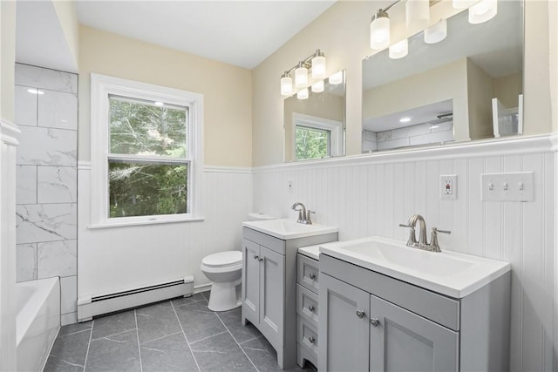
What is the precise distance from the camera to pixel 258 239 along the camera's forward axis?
74.7 inches

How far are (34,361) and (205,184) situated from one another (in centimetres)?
179

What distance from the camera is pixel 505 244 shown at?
1.11 m

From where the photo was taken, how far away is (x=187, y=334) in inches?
77.8

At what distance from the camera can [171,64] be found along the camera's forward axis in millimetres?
2639

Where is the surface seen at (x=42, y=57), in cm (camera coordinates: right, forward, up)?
(-177, 192, 96)

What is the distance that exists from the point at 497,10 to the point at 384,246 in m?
1.24

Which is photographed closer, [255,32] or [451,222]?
[451,222]

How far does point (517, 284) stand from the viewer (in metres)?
1.08

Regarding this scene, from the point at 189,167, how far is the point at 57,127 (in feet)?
3.74

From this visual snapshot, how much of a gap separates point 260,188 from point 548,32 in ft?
7.89

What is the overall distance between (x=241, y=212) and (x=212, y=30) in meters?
1.87

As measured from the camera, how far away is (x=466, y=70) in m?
1.26

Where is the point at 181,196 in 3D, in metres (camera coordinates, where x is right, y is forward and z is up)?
(-1.06, 2.81, -0.11)

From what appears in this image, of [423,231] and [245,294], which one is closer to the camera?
[423,231]

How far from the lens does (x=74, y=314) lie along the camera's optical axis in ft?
7.13

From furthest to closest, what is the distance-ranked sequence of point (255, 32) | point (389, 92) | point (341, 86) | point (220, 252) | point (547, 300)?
1. point (220, 252)
2. point (255, 32)
3. point (341, 86)
4. point (389, 92)
5. point (547, 300)

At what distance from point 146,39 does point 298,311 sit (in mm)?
2745

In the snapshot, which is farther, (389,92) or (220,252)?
(220,252)

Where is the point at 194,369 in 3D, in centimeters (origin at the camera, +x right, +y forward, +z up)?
(-53, 161, -115)

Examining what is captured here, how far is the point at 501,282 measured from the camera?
3.44ft

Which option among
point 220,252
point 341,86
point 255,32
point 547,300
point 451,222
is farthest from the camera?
point 220,252

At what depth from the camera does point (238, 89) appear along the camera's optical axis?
3049 mm
